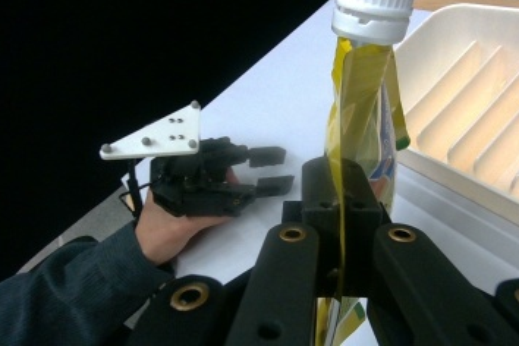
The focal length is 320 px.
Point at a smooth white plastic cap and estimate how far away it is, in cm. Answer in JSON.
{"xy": [373, 16], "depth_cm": 8.1}
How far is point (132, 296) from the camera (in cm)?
32.9
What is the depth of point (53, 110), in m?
0.910
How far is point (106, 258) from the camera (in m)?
0.318
